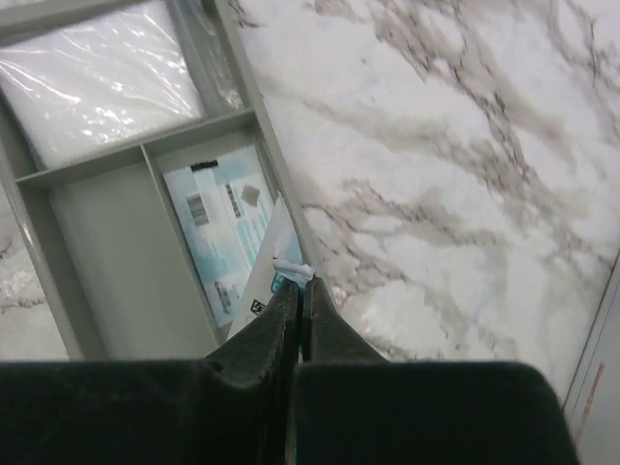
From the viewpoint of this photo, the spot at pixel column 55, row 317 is 9 in away.
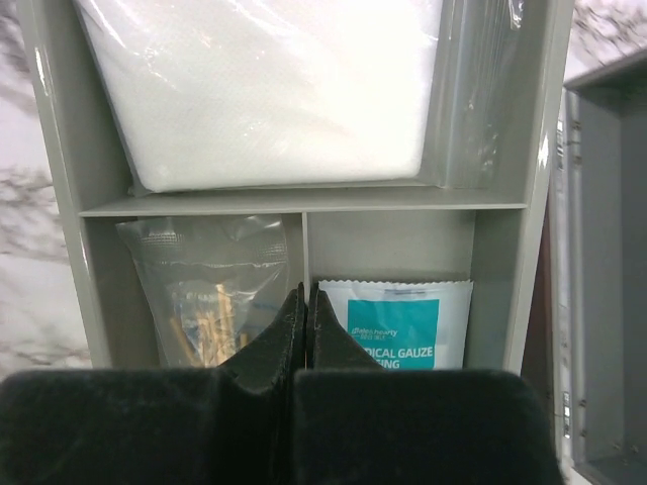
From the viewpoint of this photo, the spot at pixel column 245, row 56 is 4 in away.
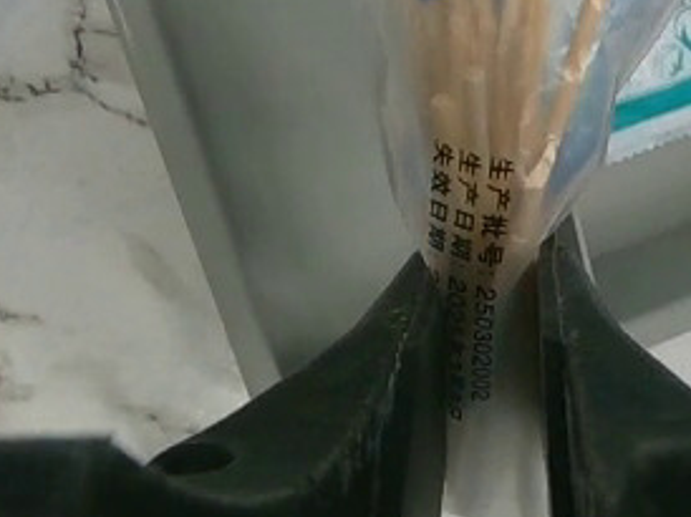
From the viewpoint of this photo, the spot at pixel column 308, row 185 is 9 in away.
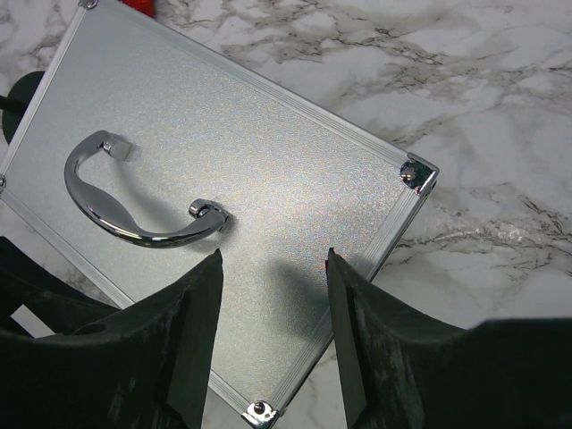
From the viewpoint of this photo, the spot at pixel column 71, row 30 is 9 in away.
